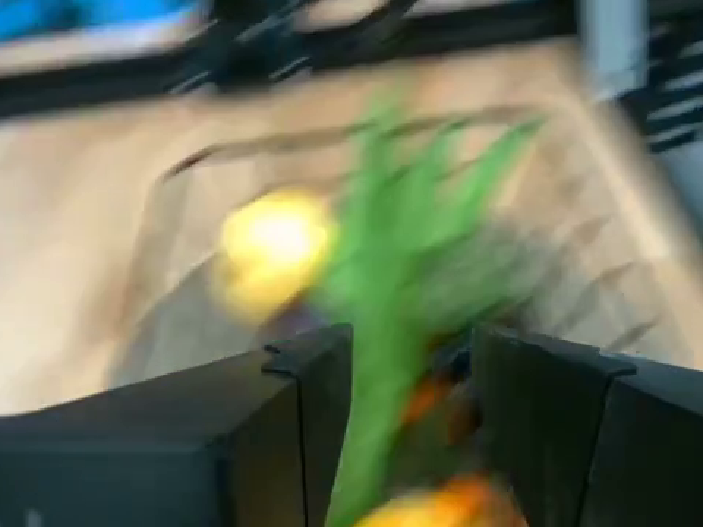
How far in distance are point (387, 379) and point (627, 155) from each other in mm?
362

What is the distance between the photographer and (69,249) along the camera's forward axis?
46.5 cm

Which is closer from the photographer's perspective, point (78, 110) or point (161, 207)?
point (161, 207)

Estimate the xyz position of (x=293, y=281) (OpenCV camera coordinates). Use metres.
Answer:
(-0.032, 0.010, 0.264)

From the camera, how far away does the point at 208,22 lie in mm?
476

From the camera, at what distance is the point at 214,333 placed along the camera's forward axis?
378 mm

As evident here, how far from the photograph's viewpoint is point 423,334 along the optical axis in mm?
255

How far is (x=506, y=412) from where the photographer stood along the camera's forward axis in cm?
9.3

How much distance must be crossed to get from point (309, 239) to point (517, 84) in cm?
39.2

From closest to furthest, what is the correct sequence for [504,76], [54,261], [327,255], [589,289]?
[327,255] → [589,289] → [54,261] → [504,76]

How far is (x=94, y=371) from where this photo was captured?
0.375 metres

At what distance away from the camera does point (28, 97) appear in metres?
0.603

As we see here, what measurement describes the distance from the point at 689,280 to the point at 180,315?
1.332 ft

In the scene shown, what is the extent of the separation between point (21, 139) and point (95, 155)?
0.123 m

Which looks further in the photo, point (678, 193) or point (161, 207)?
point (161, 207)

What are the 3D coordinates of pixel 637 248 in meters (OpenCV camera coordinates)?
(0.235, -0.013, 0.377)

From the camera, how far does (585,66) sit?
53.7cm

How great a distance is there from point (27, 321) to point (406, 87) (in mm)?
449

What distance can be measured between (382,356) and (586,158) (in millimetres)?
333

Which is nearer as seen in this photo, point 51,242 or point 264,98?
point 51,242

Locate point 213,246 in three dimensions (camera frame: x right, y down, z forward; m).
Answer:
(-0.128, -0.015, 0.446)

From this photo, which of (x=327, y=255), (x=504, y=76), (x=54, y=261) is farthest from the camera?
(x=504, y=76)

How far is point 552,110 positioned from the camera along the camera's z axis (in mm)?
500
